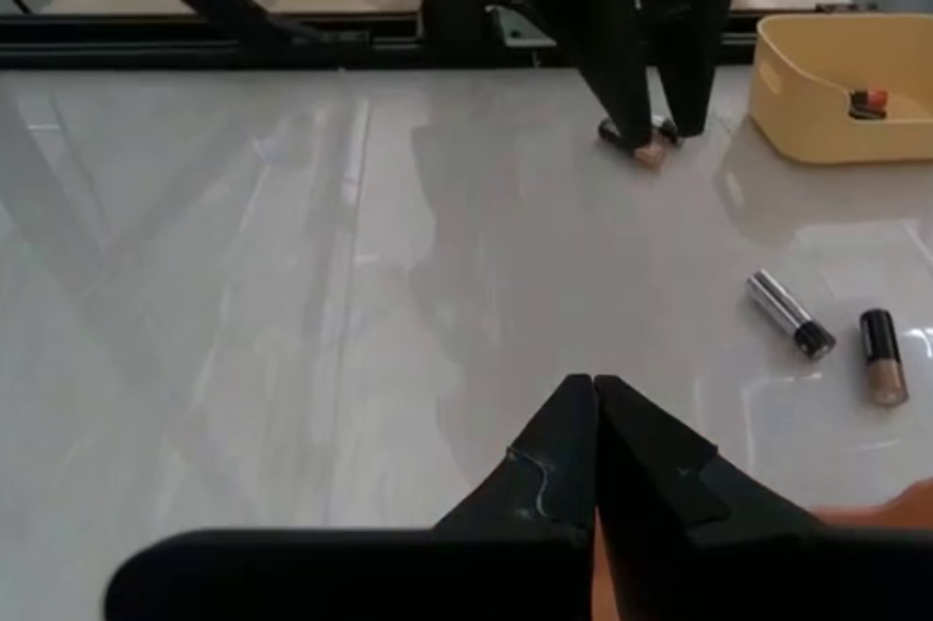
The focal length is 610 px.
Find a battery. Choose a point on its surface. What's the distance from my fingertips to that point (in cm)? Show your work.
Where the fingertips would meet: pixel (590, 401), depth ≈ 10.9 cm
Battery: pixel (769, 293), depth ≈ 29.8 cm
Forward = object depth - fingertip depth = 29.8 - 10.9 = 18.9 cm
Right of the fingertips ≈ 10.7 cm
Down from the fingertips ≈ -2.1 cm
Straight-line distance = sqrt(forward^2 + right^2 + down^2) = sqrt(18.9^2 + 10.7^2 + (-2.1)^2) = 21.8 cm
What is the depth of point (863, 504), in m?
0.235
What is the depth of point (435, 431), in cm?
25.2
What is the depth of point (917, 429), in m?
0.260
